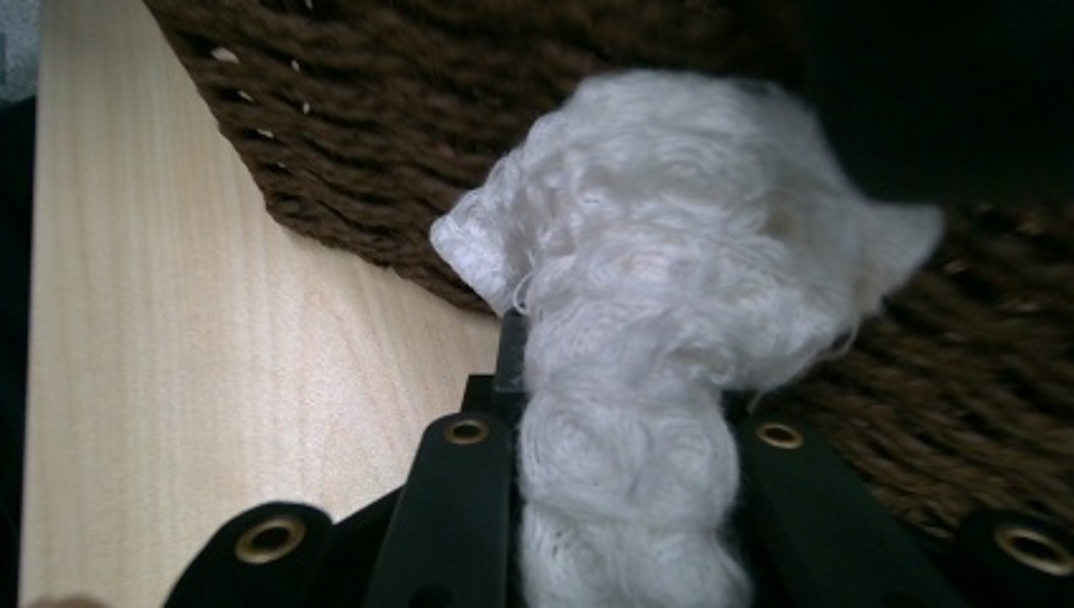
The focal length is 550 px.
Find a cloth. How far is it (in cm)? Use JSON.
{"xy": [659, 254], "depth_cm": 6.6}
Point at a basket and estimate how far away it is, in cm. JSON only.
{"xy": [444, 102], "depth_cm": 9.0}
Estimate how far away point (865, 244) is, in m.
0.062
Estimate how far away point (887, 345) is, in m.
0.085
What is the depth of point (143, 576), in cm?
11.8
